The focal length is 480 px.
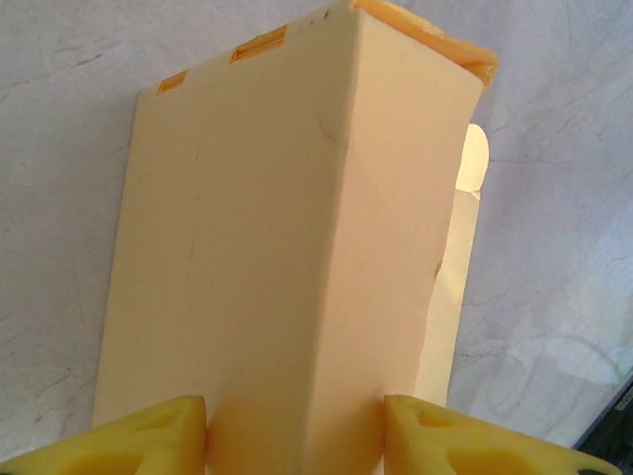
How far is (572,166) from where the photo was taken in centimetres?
33.7

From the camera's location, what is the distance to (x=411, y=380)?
0.306ft

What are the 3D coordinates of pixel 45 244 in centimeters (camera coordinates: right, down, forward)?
(-8.0, 0.2, 13.7)

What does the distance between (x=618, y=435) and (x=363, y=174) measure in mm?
461

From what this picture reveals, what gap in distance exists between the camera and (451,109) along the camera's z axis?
9.1 cm

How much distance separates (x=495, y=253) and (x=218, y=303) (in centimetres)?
23.0

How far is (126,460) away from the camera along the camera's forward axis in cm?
6.8

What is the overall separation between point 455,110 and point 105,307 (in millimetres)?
120

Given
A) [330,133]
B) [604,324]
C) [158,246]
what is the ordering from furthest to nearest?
[604,324] > [158,246] > [330,133]

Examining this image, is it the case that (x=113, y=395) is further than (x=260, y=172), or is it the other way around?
(x=113, y=395)

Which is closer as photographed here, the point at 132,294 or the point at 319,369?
the point at 319,369

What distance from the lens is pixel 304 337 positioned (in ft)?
0.248

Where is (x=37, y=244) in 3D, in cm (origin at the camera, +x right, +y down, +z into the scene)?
(-8.2, 0.2, 13.6)

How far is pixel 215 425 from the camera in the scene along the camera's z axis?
3.59 inches

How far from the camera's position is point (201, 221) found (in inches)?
4.10

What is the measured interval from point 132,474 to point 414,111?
0.073 m

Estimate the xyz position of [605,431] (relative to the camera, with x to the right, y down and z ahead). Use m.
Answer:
(0.241, 0.162, 0.410)

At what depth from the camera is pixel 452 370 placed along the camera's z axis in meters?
0.273

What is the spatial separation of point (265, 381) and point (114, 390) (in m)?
0.077

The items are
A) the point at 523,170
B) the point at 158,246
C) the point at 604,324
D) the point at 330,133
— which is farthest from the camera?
the point at 604,324

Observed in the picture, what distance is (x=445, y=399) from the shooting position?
10.58 inches

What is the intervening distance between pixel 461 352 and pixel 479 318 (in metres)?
0.024

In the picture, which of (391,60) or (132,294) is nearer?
(391,60)
